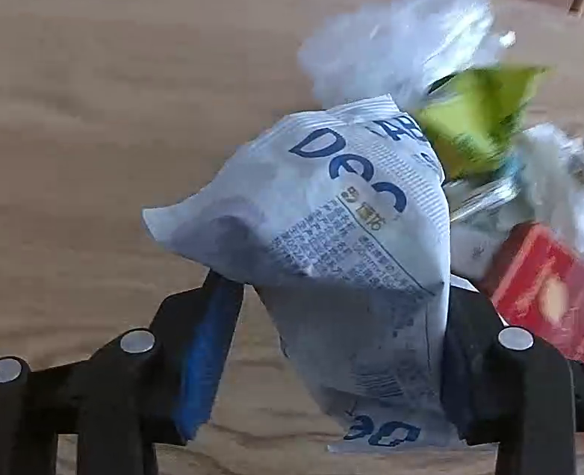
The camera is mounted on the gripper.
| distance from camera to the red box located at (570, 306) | 184 mm |
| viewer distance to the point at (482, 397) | 71 mm |
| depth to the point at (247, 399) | 191 mm |
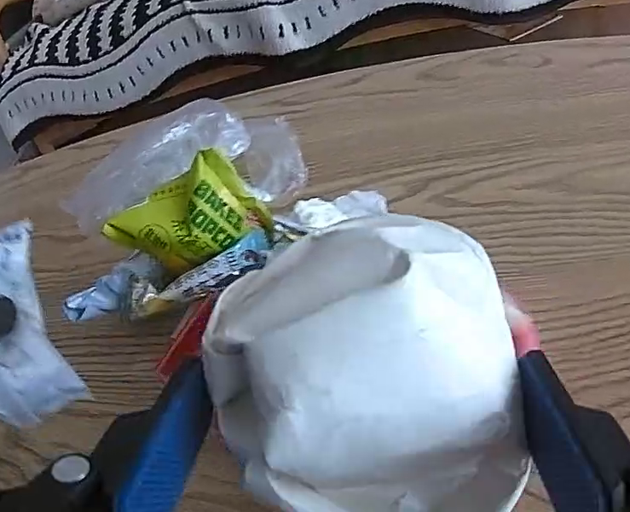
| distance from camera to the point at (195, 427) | 106 mm |
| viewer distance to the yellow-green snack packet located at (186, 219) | 288 mm |
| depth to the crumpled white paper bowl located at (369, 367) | 97 mm |
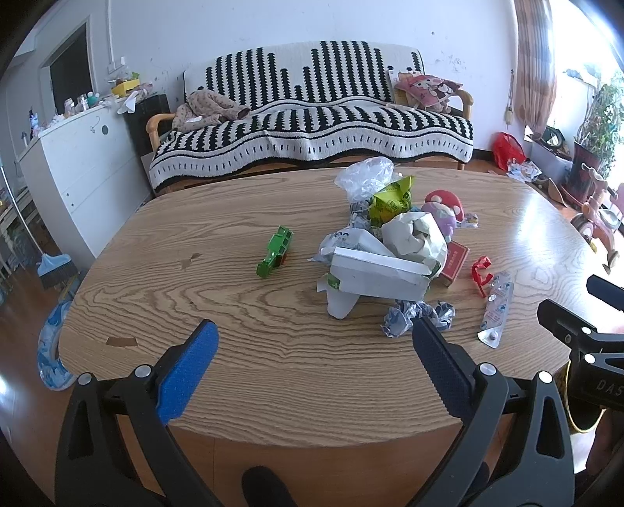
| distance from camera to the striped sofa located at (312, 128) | 930 mm |
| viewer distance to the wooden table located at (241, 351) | 237 mm |
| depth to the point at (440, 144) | 971 mm |
